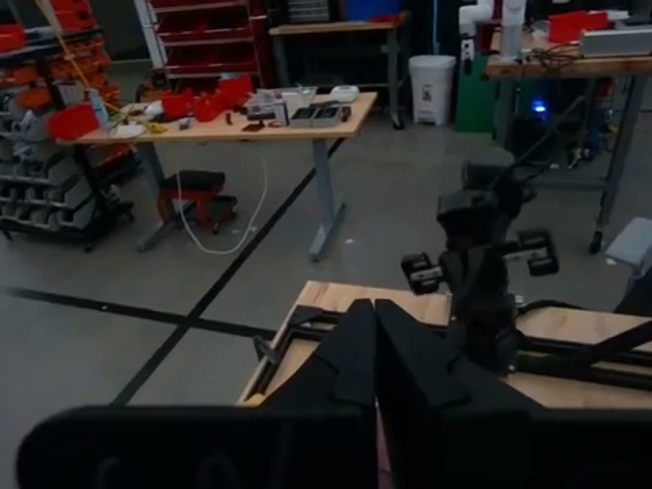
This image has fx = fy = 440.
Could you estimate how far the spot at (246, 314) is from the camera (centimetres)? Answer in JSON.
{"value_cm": 235.3}
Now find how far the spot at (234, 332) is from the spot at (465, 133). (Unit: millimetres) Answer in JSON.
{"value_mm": 3175}
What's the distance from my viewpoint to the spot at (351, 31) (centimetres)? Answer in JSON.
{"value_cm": 434.4}
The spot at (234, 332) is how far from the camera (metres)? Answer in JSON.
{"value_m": 2.247}
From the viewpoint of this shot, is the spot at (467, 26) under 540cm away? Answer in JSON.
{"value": true}
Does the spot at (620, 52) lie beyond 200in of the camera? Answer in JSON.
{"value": false}
